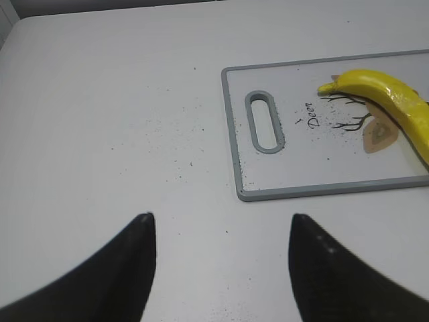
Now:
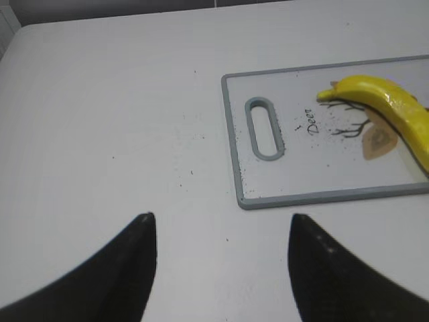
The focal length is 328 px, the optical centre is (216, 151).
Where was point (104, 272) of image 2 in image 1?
on the gripper
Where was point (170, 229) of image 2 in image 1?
[169, 221]
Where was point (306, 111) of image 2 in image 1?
[307, 104]
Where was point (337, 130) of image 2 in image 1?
[338, 124]
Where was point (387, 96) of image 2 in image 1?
[388, 90]
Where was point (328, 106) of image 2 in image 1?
[329, 100]
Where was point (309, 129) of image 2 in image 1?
[309, 122]
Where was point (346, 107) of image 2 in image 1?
[347, 101]
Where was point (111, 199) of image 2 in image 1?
[110, 191]
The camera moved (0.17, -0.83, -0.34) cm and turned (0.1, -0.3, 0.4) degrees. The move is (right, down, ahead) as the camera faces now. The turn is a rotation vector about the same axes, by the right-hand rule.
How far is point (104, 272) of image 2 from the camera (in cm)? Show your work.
Match in image 1: it moves with the camera, so can't triangulate
Estimated depth ~ 8.8 cm
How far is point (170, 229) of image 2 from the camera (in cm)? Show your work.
Match in image 1: (169, 221)
Lens distortion: small
With the camera's turn undone = (169, 221) rotated by (-0.1, 0.3, -0.4) degrees = (171, 222)
Parallax in y = 222 - 229 = -7 px, too small to triangulate
Estimated depth ~ 36.2 cm
